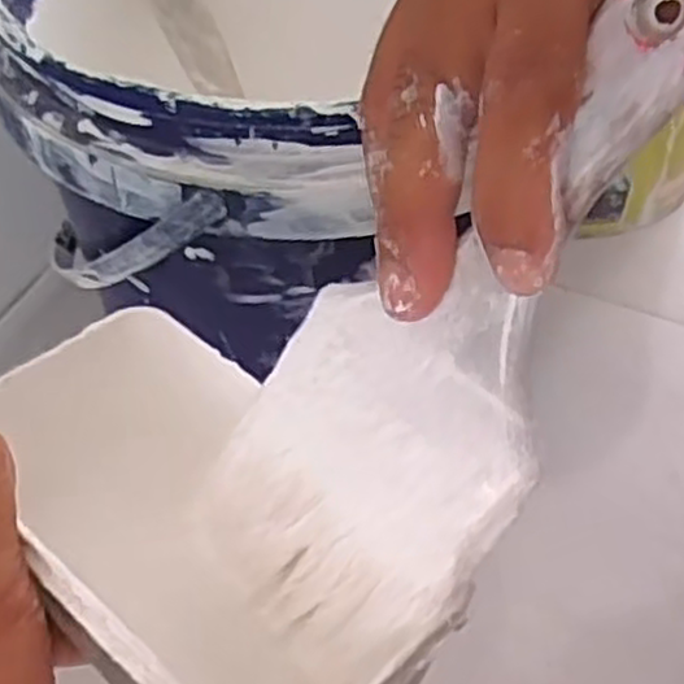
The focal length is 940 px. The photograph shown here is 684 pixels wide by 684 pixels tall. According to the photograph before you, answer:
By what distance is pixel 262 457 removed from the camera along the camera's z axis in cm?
26.0

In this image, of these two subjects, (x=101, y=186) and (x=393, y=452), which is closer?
(x=393, y=452)

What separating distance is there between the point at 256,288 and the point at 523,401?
0.741ft

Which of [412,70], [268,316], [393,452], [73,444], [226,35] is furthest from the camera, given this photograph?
[226,35]

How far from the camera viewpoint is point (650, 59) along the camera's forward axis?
0.195 m

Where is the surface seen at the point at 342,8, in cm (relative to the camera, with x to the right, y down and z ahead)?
(0.0, -21.4, 59.5)

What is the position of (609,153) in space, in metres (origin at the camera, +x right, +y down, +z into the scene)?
(0.059, -0.041, 0.202)

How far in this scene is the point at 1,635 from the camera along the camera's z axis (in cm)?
22.8

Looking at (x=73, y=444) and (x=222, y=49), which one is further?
(x=222, y=49)

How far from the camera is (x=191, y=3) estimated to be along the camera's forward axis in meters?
0.562

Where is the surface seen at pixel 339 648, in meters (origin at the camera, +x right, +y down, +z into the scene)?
(-0.001, 0.080, 0.250)

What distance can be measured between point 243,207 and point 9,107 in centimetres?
11.8

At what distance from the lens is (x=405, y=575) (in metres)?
0.237

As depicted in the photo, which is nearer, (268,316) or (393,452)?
(393,452)

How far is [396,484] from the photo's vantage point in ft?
0.776

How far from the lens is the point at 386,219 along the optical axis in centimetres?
22.0

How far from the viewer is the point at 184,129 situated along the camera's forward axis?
35.7 centimetres

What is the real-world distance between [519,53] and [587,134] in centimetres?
2.5

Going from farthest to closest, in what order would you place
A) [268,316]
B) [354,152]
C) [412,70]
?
[268,316]
[354,152]
[412,70]

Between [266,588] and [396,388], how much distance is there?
0.231ft

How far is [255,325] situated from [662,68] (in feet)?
0.924

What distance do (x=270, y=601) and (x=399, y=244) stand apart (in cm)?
10.8

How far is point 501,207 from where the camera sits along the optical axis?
7.86 inches
